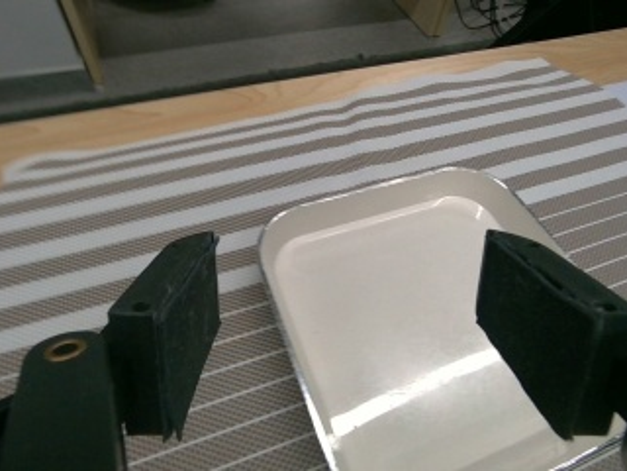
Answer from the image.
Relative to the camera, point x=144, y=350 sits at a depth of 6.7 centimeters.
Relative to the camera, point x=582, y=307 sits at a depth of 7.0 centimeters.
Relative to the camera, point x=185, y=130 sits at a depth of 30.2 centimeters.
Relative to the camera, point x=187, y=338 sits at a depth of 7.9 centimeters.
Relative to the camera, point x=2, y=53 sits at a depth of 105.5 centimeters.
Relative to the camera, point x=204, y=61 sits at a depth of 130.8 centimeters.
